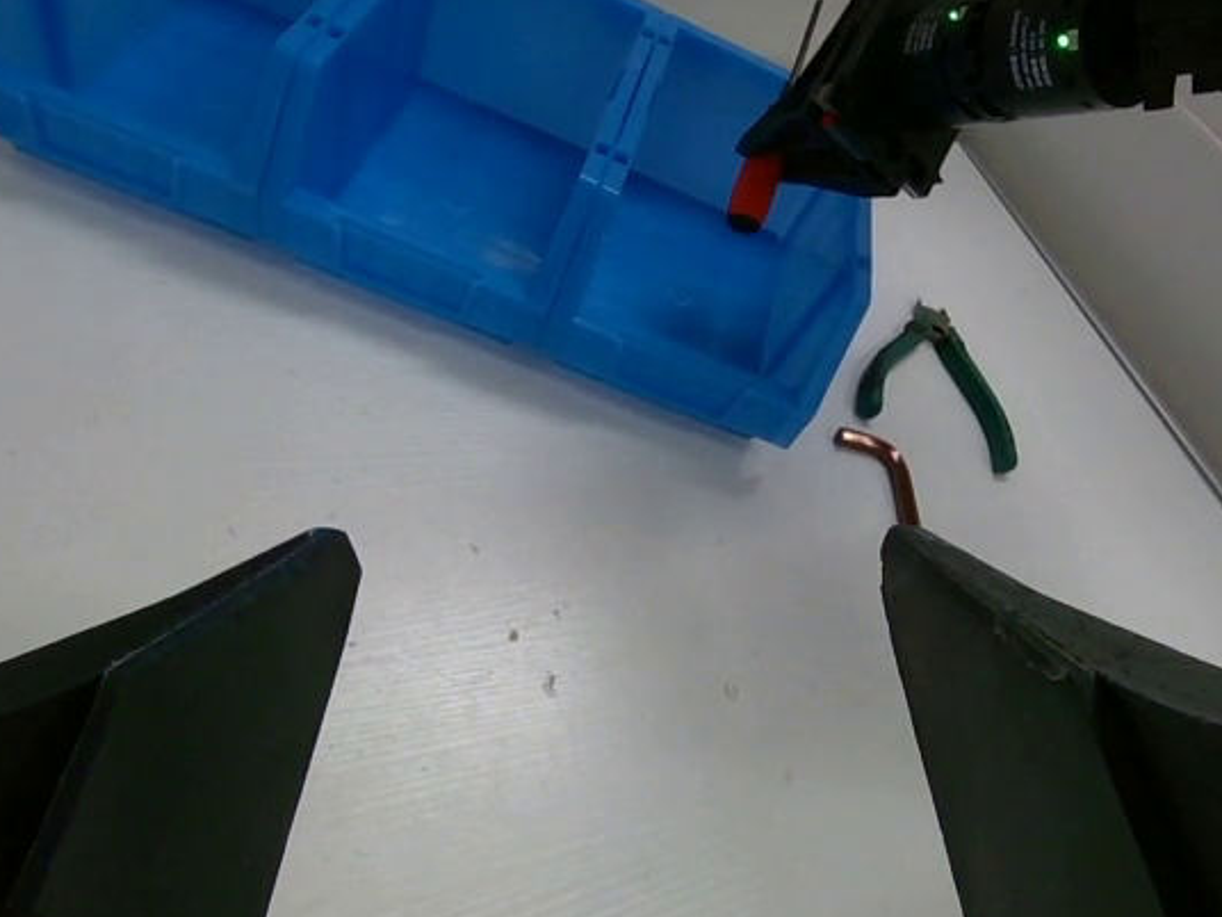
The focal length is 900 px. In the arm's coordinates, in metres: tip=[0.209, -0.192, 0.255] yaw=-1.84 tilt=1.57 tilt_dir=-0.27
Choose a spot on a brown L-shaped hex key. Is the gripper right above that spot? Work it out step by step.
Brown L-shaped hex key: pixel (851, 439)
Going straight down, the gripper lands at: (398, 887)
Gap right in the picture ≈ 0.231 m
Gap up in the picture ≈ 0.271 m
Picture right, in the arm's axes = (cos(yaw), sin(yaw)) = (cos(-1.84), sin(-1.84)) = (-0.266, -0.964)
Picture up, in the arm's axes = (-sin(yaw), cos(yaw)) = (0.964, -0.266)
Move = gap right · picture right + gap up · picture up = 0.231 · (-0.266, -0.964) + 0.271 · (0.964, -0.266) = (0.200, -0.295) m
Target = tip + move = (0.209, -0.192) + (0.200, -0.295) = (0.409, -0.487) m
Distance to move = √(0.200² + (-0.295)²) = 0.356 m
Lined up (within 0.02 m)? 0.356 ≥ 0.02, so no
